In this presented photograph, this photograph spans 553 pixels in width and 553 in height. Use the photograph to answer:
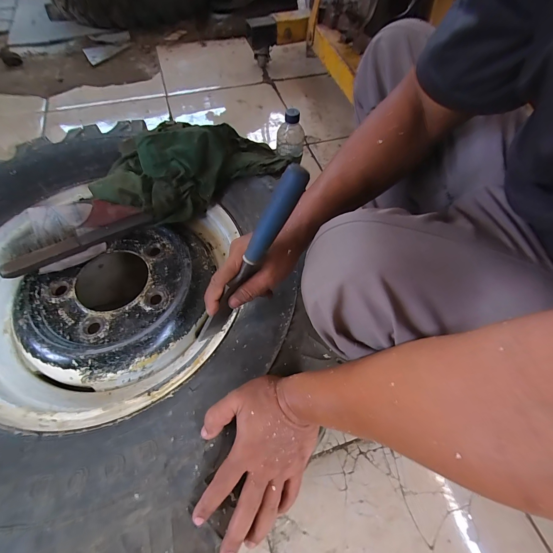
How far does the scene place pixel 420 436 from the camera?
0.531 feet

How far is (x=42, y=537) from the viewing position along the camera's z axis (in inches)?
10.39

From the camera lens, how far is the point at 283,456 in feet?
0.957

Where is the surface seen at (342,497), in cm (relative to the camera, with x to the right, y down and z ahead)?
(10.8, 36.1, 46.2)

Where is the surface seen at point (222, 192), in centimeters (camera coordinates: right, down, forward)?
(-9.9, -15.6, 52.2)

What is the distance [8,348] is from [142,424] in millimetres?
279

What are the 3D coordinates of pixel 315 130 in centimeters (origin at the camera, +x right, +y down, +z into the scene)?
(13.5, -50.1, 97.5)

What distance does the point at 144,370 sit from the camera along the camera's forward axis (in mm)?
419

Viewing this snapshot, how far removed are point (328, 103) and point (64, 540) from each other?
126.5 centimetres

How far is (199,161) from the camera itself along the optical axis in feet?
1.572

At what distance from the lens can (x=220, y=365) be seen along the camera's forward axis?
0.365 m

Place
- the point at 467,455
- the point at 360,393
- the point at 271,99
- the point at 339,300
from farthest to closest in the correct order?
the point at 271,99 > the point at 339,300 > the point at 360,393 > the point at 467,455

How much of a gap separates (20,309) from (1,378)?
0.317 ft

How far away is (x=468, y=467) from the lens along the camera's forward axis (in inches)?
5.57

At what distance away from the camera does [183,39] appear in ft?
4.148

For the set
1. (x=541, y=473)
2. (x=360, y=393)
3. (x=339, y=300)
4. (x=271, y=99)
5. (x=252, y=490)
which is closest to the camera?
(x=541, y=473)

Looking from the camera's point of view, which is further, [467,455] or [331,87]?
[331,87]

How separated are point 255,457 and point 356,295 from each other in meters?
0.197

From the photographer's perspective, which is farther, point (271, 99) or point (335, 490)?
point (271, 99)

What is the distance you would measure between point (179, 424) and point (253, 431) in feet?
0.311

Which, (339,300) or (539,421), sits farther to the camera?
(339,300)

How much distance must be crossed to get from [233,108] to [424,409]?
3.670 ft

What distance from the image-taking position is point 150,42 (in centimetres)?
121.2
